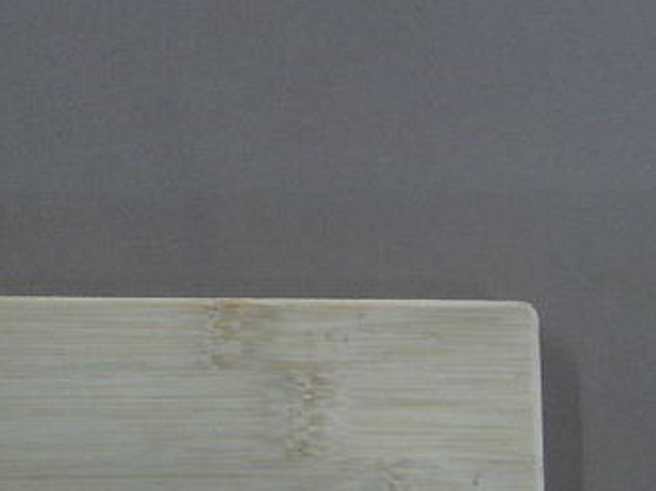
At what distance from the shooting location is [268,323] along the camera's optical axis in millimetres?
193

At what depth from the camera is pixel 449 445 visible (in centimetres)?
18.7

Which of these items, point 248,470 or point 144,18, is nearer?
point 248,470

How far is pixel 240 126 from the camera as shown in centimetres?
21.9

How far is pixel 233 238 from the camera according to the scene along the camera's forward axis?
213 millimetres

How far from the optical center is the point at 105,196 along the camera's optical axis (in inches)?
8.47

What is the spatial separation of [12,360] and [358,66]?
0.346 feet

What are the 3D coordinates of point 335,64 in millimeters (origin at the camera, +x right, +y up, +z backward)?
(2, 44, -223)

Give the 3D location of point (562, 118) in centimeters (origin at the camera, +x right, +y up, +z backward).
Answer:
(5.7, 3.1, -22.1)

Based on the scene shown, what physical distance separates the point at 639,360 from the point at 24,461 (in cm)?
13.9

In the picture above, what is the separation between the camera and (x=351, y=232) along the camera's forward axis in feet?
0.70

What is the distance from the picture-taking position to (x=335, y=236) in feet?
0.70

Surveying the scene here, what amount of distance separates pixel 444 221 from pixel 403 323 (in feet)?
0.11

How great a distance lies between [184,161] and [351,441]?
3.09 inches

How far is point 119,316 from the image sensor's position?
0.19 metres

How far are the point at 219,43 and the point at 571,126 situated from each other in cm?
8.8

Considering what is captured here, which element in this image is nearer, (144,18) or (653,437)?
(653,437)

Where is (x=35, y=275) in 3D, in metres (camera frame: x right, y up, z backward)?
(-0.067, -0.007, -0.211)

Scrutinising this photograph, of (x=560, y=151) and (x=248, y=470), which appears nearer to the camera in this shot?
(x=248, y=470)

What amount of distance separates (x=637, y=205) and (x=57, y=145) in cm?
14.0

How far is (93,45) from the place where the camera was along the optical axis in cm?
22.3
